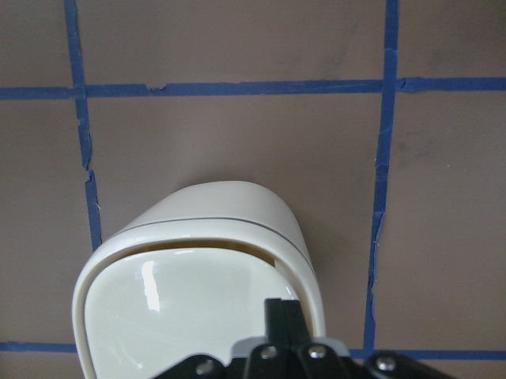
<question>Which side of the fingers is the lid seen at (160, 307) on, and how far over?
A: right 5.8 cm B: left 5.8 cm</question>
<answer>B</answer>
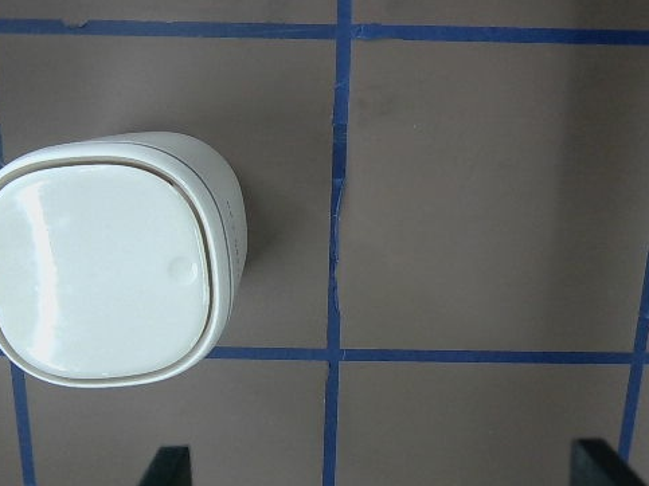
<question>Which side of the fingers is the lid seen at (93, 247) on, and how far over?
A: right 13.4 cm B: left 13.4 cm</question>
<answer>B</answer>
